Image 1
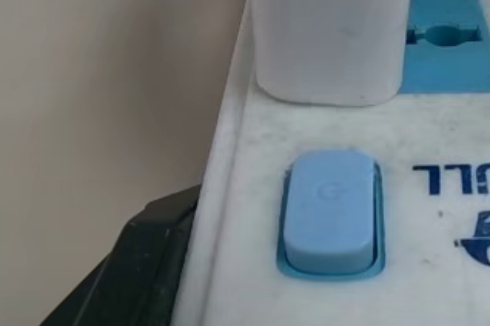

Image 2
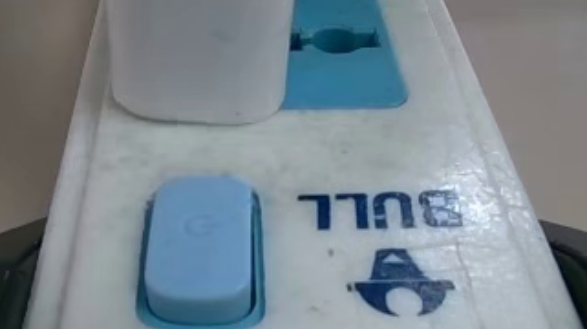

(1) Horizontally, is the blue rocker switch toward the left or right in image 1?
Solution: right
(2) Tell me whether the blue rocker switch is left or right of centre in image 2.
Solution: left
